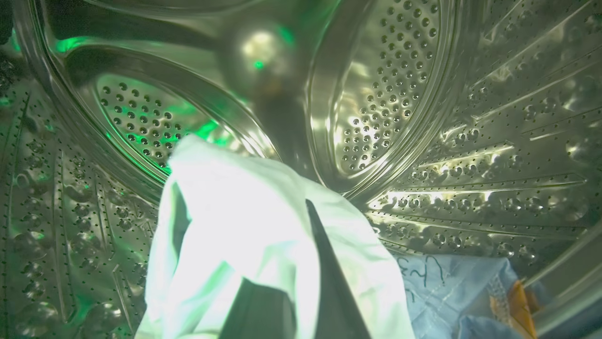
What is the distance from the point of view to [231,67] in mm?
283

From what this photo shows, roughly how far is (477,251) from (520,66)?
0.649 ft

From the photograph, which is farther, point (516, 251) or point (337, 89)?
point (337, 89)

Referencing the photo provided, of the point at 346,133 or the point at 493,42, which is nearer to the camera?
the point at 493,42

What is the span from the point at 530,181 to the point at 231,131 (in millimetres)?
345

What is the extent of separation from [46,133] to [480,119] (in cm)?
50.2

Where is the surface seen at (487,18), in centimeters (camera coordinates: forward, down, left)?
(24.6, -16.1, -21.1)

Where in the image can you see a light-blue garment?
(446, 286)

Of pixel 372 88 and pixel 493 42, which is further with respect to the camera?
pixel 372 88

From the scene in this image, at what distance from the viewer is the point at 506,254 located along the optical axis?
0.679 feet

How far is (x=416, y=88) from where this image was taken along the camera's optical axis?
32.4cm

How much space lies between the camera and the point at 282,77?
29.5cm

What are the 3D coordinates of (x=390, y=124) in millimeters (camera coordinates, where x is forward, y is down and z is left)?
(350, -56, -139)

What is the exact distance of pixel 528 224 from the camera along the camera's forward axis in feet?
0.664

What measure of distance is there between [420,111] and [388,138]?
0.058 metres

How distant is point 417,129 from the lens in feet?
1.115

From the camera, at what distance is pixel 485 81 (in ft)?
0.873

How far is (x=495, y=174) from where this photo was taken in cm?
24.1
